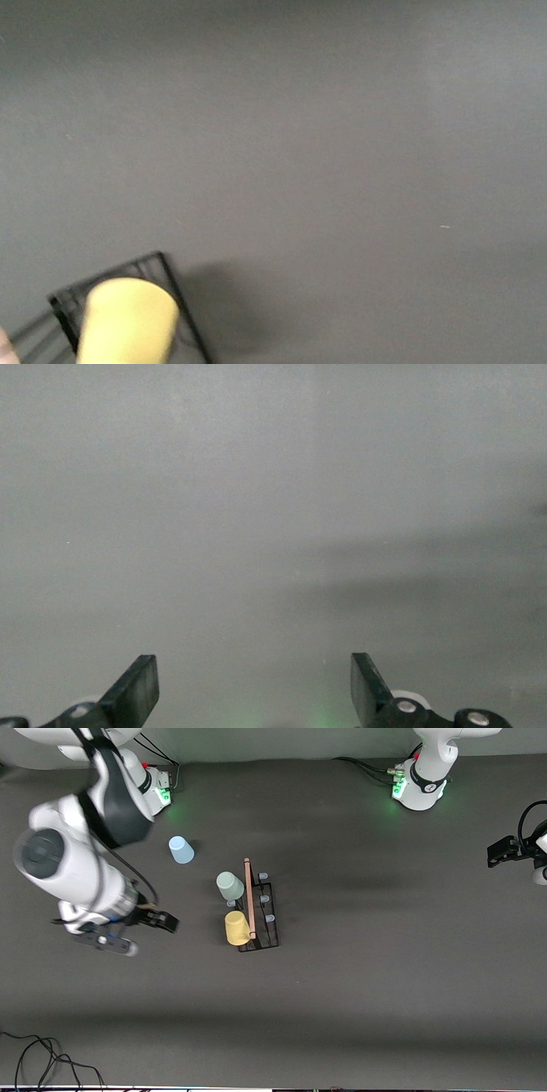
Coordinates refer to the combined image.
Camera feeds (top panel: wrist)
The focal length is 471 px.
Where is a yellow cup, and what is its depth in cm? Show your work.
Location: (129, 335)
Edge pixels: (81, 332), (170, 350)
Size in the image = √((170 − 81)² + (350 − 332)²) = 91 px
Physical size ≈ 7.2 cm
Depth = focal length × physical size / size in the image = 471 × 7.2 / 91 = 37.3 cm
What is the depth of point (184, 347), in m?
0.502
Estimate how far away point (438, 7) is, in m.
0.430
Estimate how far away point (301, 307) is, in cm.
48.9
